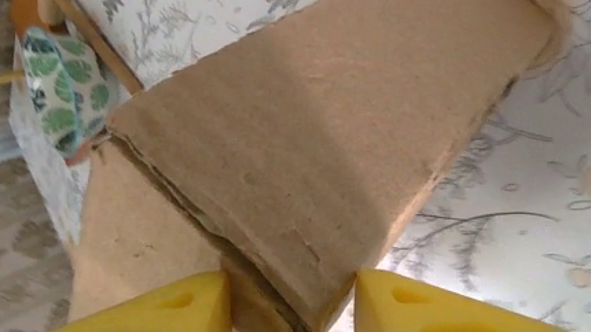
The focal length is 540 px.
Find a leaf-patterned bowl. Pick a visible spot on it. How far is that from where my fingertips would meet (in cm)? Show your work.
Where the fingertips would meet: at (293, 296), depth: about 9.3 cm
Leaf-patterned bowl: at (55, 87), depth: about 53.6 cm
Forward = object depth - fingertip depth = 53.6 - 9.3 = 44.3 cm
Right of the fingertips: about -23.3 cm
Down from the fingertips: about -4.1 cm
Straight-line distance = sqrt(forward^2 + right^2 + down^2) = sqrt(44.3^2 + (-23.3)^2 + (-4.1)^2) = 50.2 cm
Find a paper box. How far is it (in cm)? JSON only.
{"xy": [278, 162], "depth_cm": 10.1}
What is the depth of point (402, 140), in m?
0.119
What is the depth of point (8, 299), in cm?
81.1
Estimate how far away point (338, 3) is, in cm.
14.0
